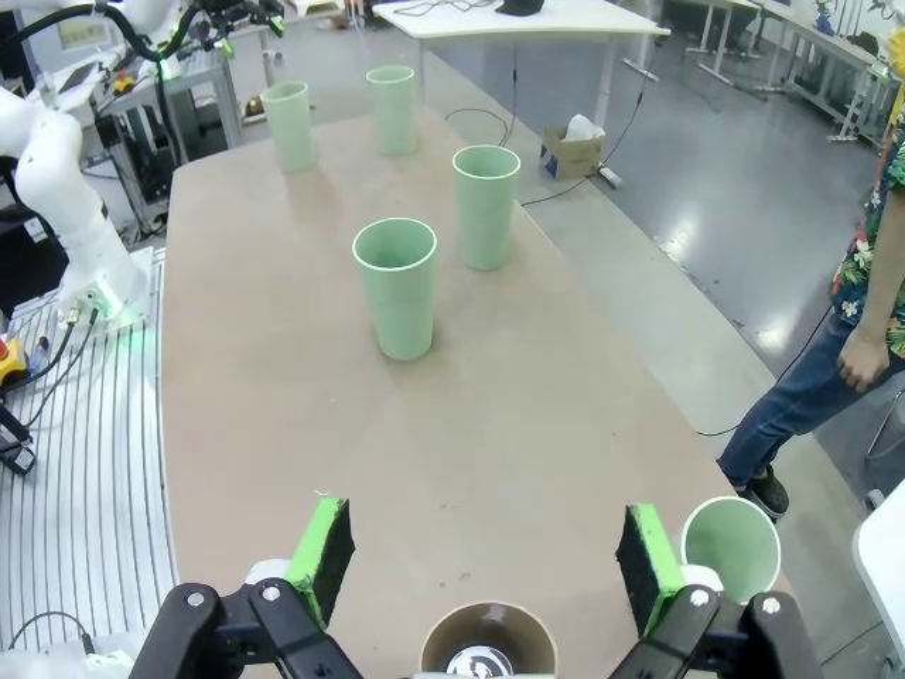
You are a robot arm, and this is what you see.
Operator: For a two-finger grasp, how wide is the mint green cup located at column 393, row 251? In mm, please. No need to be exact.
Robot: 72
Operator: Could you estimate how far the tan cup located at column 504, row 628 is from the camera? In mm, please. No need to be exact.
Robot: 307
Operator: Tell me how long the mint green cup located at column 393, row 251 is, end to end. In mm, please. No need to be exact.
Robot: 168
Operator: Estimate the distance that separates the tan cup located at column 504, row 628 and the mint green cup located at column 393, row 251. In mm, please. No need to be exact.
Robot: 412
